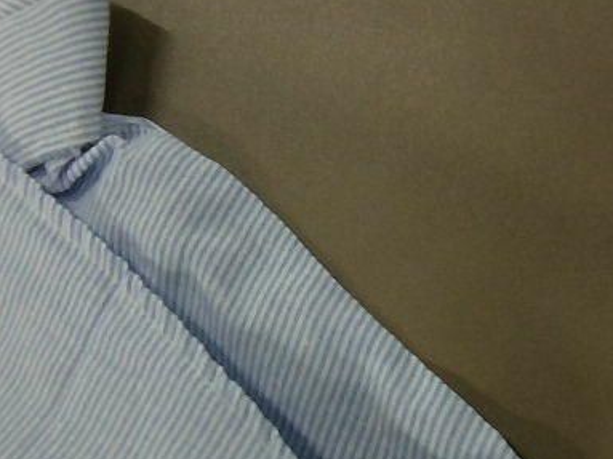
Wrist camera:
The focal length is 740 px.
estimated depth of the surface at 157,427: 20.0 cm
distance camera to the surface at 232,8: 22.6 cm
the surface at 349,21 distance to camera: 20.9 cm
the surface at 90,311 vs the surface at 493,242 closest: The surface at 493,242
the surface at 324,123 distance from lens: 20.8 cm
the surface at 583,341 depth from viewpoint: 17.1 cm
the surface at 493,242 to the surface at 90,311 straight line: 11.3 cm
the surface at 157,427–the surface at 324,123 distance: 9.4 cm
